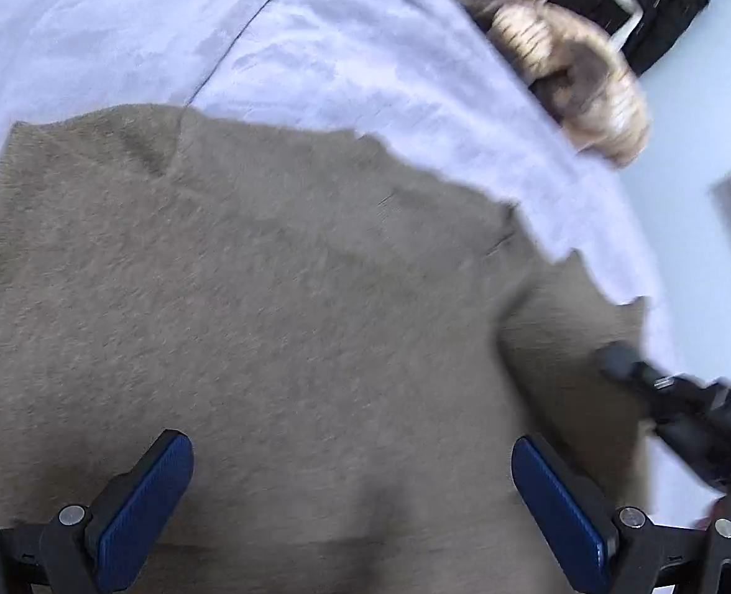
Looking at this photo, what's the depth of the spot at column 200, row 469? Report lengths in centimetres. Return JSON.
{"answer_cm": 11.2}

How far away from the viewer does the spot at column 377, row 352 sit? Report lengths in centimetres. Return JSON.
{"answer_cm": 17.0}

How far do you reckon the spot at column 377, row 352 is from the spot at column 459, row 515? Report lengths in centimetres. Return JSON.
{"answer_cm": 9.4}

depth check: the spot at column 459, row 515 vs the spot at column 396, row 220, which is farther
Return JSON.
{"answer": "spot at column 396, row 220"}

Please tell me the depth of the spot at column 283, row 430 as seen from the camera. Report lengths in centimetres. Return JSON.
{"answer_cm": 13.4}

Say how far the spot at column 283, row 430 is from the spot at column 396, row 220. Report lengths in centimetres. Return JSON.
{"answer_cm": 12.3}

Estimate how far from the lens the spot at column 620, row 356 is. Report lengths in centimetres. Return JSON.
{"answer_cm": 17.8}

